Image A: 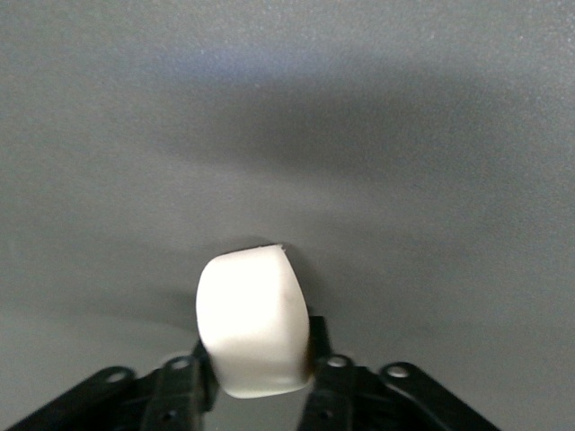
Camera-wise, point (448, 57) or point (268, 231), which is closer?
point (448, 57)
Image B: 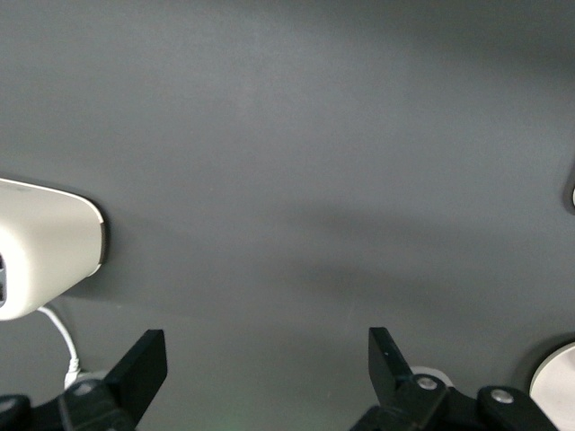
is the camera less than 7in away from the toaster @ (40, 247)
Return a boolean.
false
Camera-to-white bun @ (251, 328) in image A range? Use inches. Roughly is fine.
approximately 5in
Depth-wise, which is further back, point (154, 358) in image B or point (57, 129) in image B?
point (57, 129) in image B
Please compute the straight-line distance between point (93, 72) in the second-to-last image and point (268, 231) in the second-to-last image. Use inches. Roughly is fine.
approximately 3in
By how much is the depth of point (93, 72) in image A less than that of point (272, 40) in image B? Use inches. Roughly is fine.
14in
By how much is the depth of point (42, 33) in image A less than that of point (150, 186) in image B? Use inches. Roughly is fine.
16in
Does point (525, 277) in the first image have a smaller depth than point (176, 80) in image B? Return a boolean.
true
